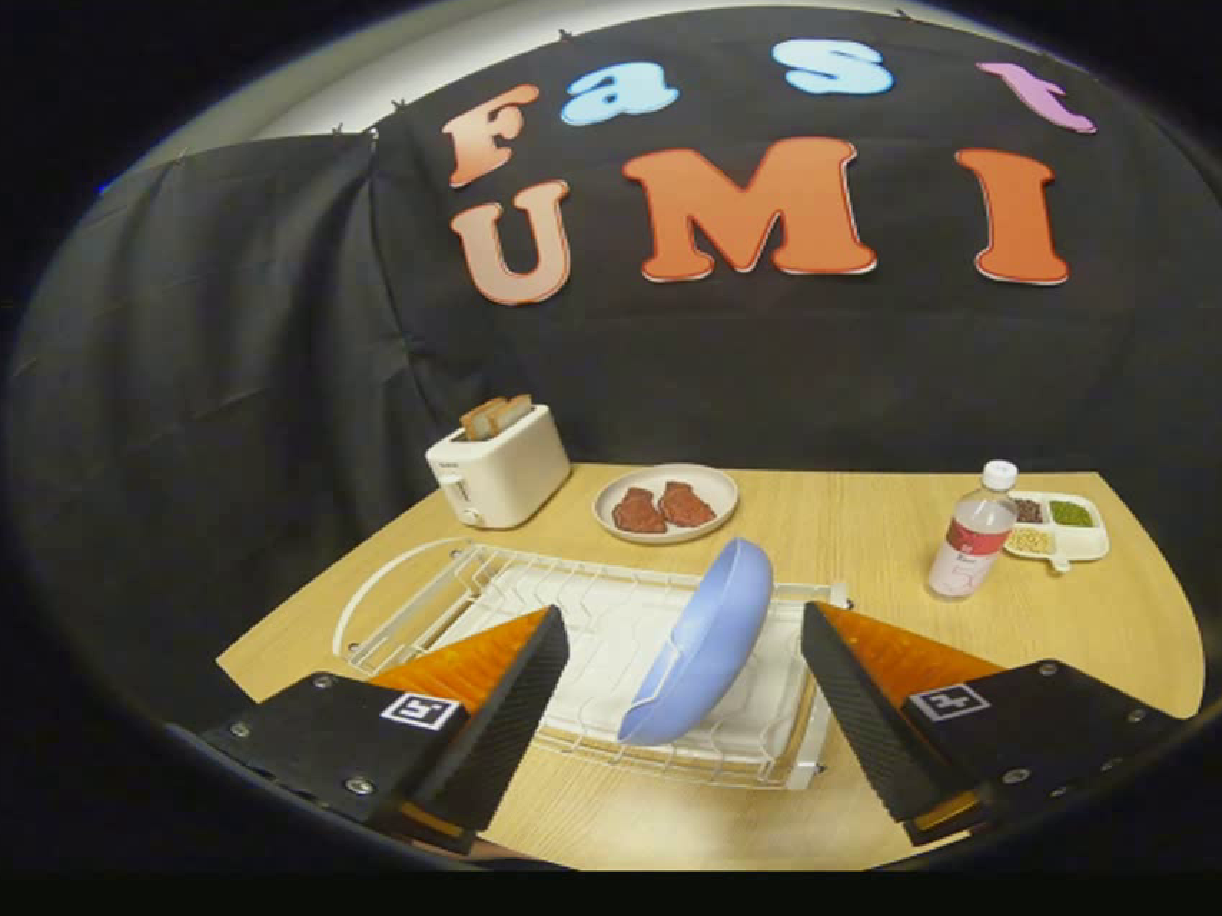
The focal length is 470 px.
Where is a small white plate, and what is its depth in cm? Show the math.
Pixel: (714, 488)
Edge pixels: (594, 510), (739, 497)
Size in pixels = sqrt((739 - 594)^2 + (510 - 497)^2) = 146 px
Real size ≈ 19.7 cm
Distance from the camera = focal length * real size / size in pixels = 470 * 19.7 / 146 = 63.4 cm
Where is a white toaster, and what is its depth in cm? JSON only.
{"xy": [498, 474], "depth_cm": 58.8}
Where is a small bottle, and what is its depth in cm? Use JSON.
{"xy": [980, 524], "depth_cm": 32.9}
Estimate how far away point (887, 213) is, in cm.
47.9
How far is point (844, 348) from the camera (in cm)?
59.6
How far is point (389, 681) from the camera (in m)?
0.086
